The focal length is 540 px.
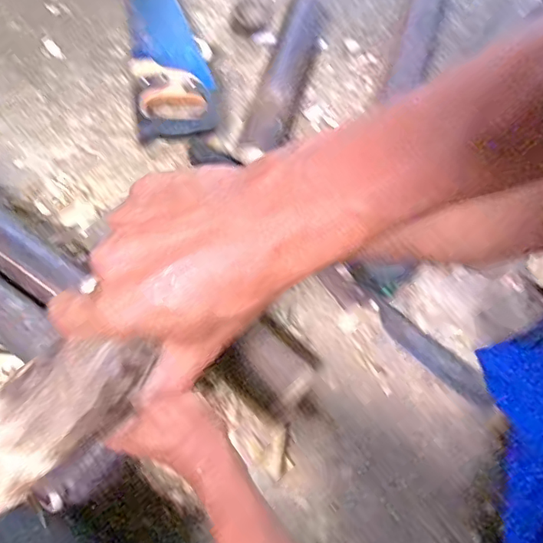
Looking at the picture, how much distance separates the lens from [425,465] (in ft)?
2.16

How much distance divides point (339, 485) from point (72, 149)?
1.741 ft

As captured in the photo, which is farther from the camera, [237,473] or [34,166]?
[34,166]

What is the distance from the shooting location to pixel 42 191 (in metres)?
0.68

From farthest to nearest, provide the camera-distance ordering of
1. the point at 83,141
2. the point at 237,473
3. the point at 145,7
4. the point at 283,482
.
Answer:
the point at 145,7 → the point at 83,141 → the point at 283,482 → the point at 237,473

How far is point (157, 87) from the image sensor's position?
732 mm

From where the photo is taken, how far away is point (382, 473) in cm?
65.1

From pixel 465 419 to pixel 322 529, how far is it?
20.9cm

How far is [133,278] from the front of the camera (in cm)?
24.8

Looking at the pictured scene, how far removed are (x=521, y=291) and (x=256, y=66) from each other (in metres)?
0.49

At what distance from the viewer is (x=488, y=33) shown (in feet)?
2.94

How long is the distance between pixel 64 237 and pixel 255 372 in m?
0.29

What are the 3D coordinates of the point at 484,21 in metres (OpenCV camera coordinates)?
(0.359, -0.425, 0.918)

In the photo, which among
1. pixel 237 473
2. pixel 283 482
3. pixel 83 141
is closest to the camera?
pixel 237 473

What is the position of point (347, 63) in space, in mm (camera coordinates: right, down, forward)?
(120, -329, 844)

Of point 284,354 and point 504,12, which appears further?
point 504,12

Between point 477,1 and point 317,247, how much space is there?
0.89 metres

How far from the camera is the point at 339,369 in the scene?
682 mm

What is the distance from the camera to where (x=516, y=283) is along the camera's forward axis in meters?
0.76

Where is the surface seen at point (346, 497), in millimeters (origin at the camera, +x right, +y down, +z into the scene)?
(81, 247, 637)

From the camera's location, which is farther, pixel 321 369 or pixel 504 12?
pixel 504 12

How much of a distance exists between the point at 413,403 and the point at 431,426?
3.1cm

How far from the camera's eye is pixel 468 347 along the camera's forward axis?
0.71 metres
